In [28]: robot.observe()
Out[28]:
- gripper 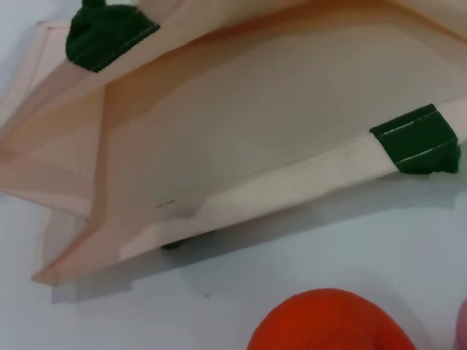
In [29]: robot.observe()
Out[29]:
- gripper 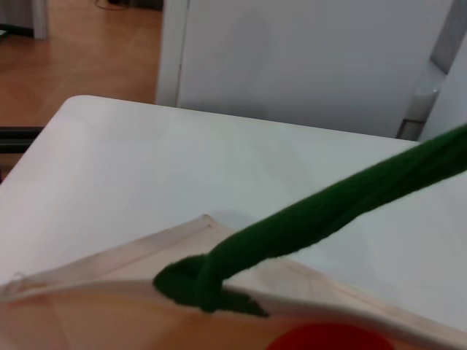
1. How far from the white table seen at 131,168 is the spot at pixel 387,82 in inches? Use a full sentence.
Taking depth into account, the spot at pixel 387,82 and the white table seen at 131,168 are 17.6in apart.
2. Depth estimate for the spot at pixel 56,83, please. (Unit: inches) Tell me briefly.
The camera depth at the spot at pixel 56,83 is 74.3in.
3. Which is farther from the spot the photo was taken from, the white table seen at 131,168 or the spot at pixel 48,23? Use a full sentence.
Measured from the camera, the farther of the white table seen at 131,168 and the spot at pixel 48,23 is the spot at pixel 48,23.
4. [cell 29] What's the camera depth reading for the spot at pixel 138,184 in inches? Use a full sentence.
Measured from the camera, the spot at pixel 138,184 is 18.2in away.
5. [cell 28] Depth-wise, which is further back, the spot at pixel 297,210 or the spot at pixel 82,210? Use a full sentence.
From the camera's viewpoint, the farther of the spot at pixel 297,210 and the spot at pixel 82,210 is the spot at pixel 297,210.
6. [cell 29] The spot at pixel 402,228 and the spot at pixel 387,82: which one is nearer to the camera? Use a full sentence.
Weighing the spot at pixel 402,228 against the spot at pixel 387,82 for camera distance, the nearer is the spot at pixel 402,228.
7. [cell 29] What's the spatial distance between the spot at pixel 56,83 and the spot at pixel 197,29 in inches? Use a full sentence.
The segment joining the spot at pixel 56,83 and the spot at pixel 197,29 has a length of 57.6in.
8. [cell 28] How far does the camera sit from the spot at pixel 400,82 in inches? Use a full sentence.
Measured from the camera, the spot at pixel 400,82 is 11.4in away.
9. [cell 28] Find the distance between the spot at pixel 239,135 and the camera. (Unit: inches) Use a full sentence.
The distance from the camera to the spot at pixel 239,135 is 11.6in.
